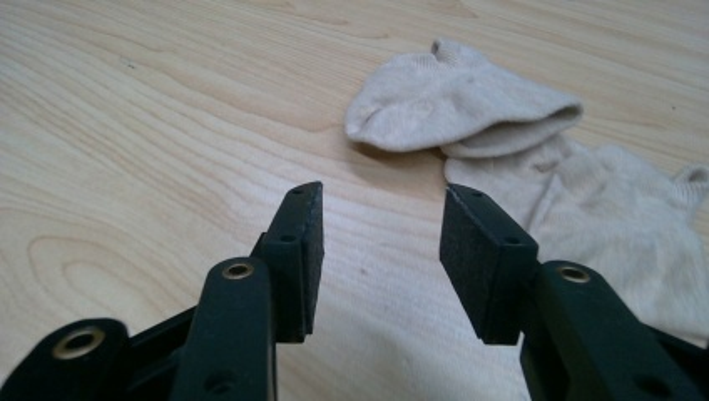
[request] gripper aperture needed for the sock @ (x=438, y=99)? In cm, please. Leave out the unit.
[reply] 10.5
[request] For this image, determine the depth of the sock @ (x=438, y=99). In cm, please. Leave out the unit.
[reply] 18.1
